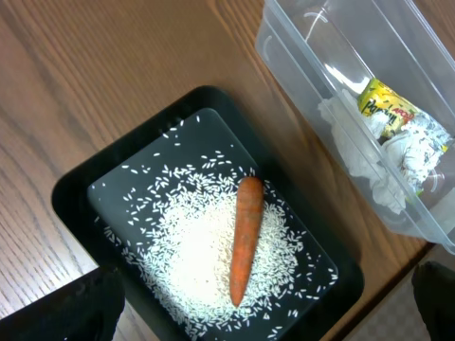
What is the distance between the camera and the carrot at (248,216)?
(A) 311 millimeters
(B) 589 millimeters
A
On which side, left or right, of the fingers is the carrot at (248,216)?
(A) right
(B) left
B
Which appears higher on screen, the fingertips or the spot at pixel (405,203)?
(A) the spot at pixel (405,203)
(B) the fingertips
A
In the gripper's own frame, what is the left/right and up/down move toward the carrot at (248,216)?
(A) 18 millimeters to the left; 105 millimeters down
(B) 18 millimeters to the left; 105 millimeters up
A
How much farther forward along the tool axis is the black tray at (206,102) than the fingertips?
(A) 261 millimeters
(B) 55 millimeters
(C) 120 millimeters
A
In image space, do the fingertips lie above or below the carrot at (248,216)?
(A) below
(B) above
A
